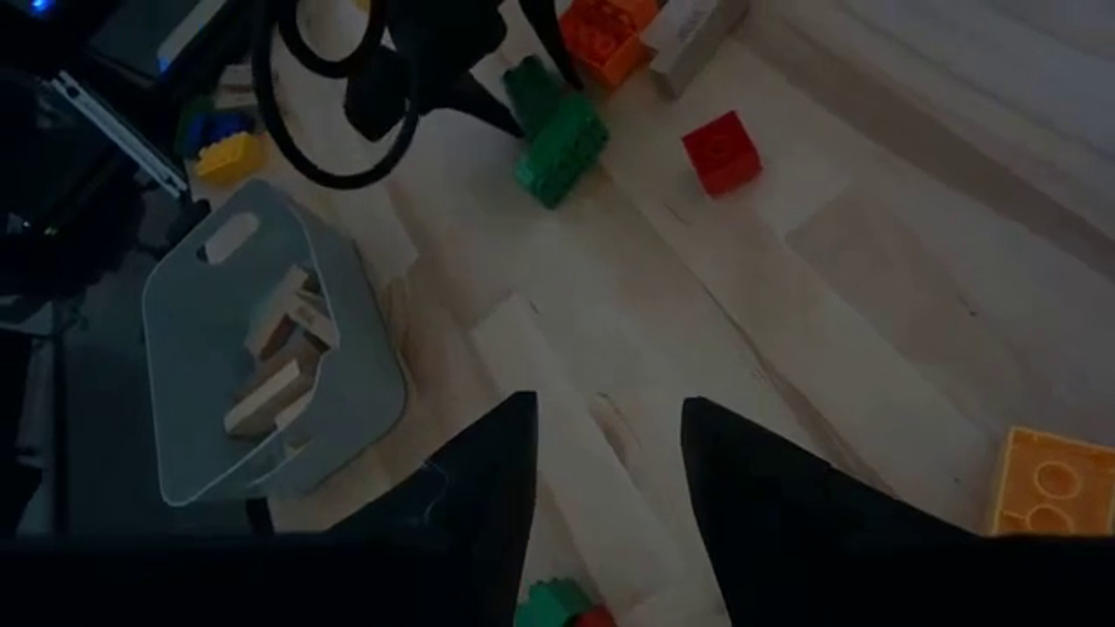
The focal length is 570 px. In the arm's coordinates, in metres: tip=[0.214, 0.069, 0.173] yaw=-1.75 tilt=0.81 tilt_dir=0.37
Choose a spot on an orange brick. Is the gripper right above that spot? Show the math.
Orange brick: at (1054, 490)
Spot straight below the gripper: (773, 462)
Gap right in the image ~ 0.098 m
Gap up in the image ~ -0.013 m
Image right, in the arm's axes = (cos(yaw), sin(yaw)) = (cos(-1.75), sin(-1.75)) = (-0.178, -0.984)
Image up, in the arm's axes = (-sin(yaw), cos(yaw)) = (0.984, -0.178)
Move = gap right * image right + gap up * image up = 0.098 * (-0.178, -0.984) + (-0.013) * (0.984, -0.178) = (-0.030, -0.094) m
New position = tip + move = (0.214, 0.069) + (-0.030, -0.094) = (0.184, -0.025) m
Distance to move = sqrt((-0.030)**2 + (-0.094)**2) = 0.099 m
Lined up (within 0.02 m)? 0.099 >= 0.02, so no
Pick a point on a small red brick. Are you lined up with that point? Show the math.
Small red brick: at (722, 150)
Spot straight below the gripper: (773, 462)
Gap right in the image ~ -0.008 m
Gap up in the image ~ 0.161 m
Image right, in the arm's axes = (cos(yaw), sin(yaw)) = (cos(-1.75), sin(-1.75)) = (-0.178, -0.984)
Image up, in the arm's axes = (-sin(yaw), cos(yaw)) = (0.984, -0.178)
Move = gap right * image right + gap up * image up = -0.008 * (-0.178, -0.984) + 0.161 * (0.984, -0.178) = (0.160, -0.021) m
New position = tip + move = (0.214, 0.069) + (0.160, -0.021) = (0.374, 0.048) m
Distance to move = sqrt(0.160**2 + (-0.021)**2) = 0.161 m
Lined up (within 0.02 m)? 0.161 >= 0.02, so no
